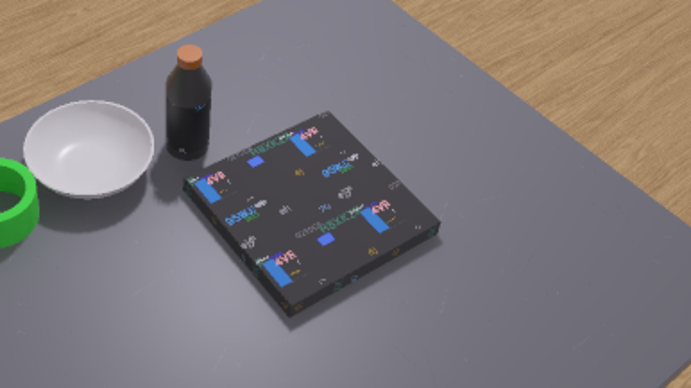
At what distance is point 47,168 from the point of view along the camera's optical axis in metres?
1.261

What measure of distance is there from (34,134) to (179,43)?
28.2 cm

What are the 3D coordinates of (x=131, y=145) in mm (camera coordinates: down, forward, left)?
(-61, 1301, 271)

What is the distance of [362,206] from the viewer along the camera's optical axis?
127.1cm

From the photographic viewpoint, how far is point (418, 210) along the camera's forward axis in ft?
4.197

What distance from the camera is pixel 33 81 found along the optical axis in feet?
8.086

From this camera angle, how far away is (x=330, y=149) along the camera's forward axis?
4.351 feet

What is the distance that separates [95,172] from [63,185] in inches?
1.74

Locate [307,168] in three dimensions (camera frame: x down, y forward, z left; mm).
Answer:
(-32, 1299, 49)

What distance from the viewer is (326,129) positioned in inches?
53.07

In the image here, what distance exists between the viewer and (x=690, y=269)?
1.308 meters

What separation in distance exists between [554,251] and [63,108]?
25.01 inches

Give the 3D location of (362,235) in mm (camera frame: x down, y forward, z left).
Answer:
(48, 1242, -19)

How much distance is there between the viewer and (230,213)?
1236 millimetres

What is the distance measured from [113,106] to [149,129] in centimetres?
6.3

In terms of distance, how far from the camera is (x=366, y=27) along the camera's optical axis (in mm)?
1529
